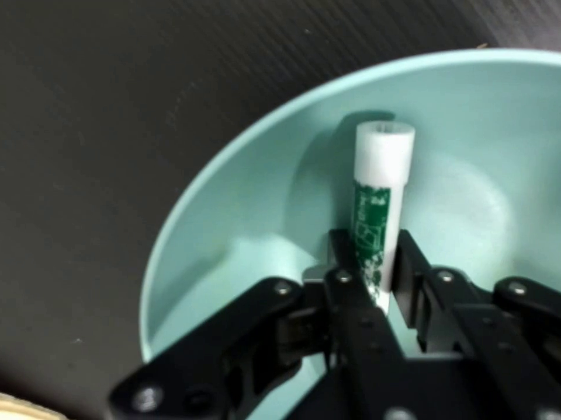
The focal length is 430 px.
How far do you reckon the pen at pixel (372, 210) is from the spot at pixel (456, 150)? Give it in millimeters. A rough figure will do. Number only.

43

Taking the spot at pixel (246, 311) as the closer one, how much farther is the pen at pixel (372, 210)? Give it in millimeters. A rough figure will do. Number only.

34

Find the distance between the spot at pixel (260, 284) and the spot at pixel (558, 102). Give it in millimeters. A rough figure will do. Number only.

103

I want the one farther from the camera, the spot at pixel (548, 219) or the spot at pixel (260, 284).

spot at pixel (548, 219)

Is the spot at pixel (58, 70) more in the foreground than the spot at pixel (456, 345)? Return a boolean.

False

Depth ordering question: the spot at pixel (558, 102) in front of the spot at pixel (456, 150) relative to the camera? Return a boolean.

True

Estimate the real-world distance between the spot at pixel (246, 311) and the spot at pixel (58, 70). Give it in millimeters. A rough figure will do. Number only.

116

